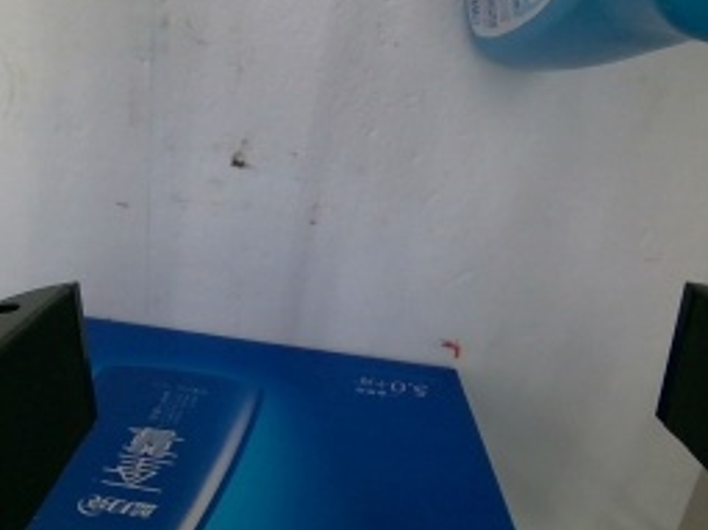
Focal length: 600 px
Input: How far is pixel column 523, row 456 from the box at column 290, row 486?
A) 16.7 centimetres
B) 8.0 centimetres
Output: A
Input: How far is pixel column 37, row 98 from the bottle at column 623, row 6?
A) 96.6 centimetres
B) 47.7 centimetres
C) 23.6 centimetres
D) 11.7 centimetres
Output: C
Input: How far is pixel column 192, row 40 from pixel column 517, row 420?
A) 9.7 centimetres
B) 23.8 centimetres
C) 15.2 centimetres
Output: B
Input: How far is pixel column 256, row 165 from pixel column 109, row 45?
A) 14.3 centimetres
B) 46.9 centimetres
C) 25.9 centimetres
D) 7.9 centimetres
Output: D
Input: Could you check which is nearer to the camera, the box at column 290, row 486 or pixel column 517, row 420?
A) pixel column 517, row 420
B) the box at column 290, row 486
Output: B
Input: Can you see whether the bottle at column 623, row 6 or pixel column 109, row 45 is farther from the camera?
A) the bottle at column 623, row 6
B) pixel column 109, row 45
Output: B
